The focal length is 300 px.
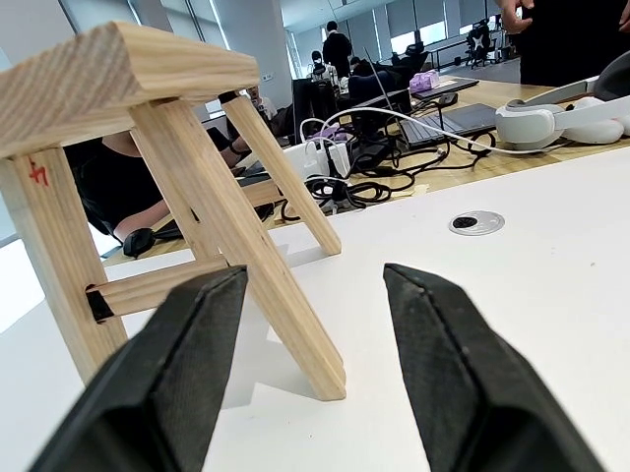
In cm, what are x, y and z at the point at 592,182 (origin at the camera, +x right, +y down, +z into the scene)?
(33.1, -8.5, 35.5)

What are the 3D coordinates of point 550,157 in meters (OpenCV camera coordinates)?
(0.366, -0.148, 0.463)

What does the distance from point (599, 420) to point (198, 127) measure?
10.61 inches

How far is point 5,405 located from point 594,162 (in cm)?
76.6

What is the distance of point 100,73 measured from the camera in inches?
4.50

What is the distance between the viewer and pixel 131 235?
671mm

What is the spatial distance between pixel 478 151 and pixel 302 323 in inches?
21.77

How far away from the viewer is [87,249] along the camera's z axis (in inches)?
7.86

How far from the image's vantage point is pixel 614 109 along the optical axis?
406 mm

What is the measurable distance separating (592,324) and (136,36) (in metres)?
0.303

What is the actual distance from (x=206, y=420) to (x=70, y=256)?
0.179 m

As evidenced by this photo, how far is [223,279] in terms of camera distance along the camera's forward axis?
83mm

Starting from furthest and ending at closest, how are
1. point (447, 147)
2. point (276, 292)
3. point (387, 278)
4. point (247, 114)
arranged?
point (447, 147)
point (247, 114)
point (276, 292)
point (387, 278)

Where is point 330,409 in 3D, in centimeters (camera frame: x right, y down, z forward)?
(1.1, 10.8, 20.7)

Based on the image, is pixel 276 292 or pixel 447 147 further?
pixel 447 147

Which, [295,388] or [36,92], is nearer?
[36,92]

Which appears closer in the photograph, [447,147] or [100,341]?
[100,341]

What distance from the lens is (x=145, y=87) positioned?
11.8 centimetres

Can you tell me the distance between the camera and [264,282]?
176mm

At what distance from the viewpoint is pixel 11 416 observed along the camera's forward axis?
29.9 cm

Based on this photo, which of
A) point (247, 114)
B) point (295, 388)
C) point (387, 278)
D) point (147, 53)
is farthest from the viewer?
point (247, 114)

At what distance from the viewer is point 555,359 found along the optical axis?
191 mm

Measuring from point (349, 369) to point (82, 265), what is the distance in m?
0.200
